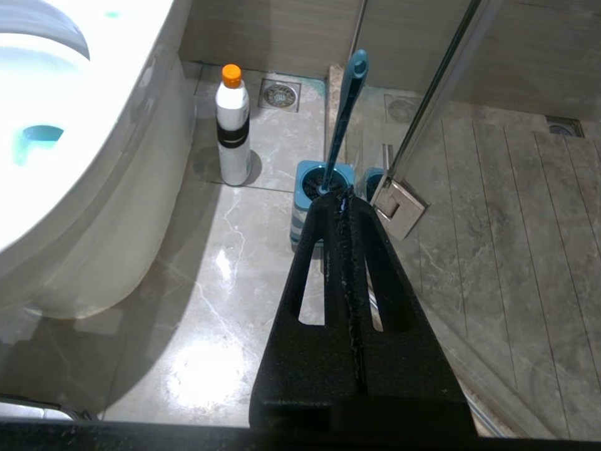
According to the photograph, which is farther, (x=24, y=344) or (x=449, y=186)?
(x=24, y=344)

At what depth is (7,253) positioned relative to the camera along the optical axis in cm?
35.7

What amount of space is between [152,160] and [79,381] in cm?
38.8

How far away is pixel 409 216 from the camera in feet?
1.773

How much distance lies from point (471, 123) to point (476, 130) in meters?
0.010

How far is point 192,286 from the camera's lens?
752 millimetres

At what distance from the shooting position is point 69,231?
0.423 meters

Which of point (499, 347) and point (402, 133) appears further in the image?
point (499, 347)

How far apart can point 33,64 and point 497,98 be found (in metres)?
0.620

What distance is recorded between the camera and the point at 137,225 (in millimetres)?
684

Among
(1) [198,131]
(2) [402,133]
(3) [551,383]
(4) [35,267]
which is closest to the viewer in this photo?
(4) [35,267]

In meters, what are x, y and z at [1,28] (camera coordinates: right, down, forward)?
(-0.419, -0.276, 0.554)

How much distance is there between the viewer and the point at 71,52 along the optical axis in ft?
1.807

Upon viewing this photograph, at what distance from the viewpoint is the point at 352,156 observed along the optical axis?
84.5cm

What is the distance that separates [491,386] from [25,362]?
2.607 ft

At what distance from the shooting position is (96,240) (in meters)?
0.540

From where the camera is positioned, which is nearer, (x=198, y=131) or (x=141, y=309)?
(x=141, y=309)

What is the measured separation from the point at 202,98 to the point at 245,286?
486mm

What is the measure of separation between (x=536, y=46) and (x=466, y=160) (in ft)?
0.483

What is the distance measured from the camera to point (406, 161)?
19.18 inches

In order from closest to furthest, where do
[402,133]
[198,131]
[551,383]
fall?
[402,133] < [551,383] < [198,131]

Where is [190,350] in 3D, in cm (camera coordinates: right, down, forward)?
(-19.3, 21.8, 69.8)

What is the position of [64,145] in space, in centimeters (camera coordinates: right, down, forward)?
(-24.2, -8.2, 40.8)
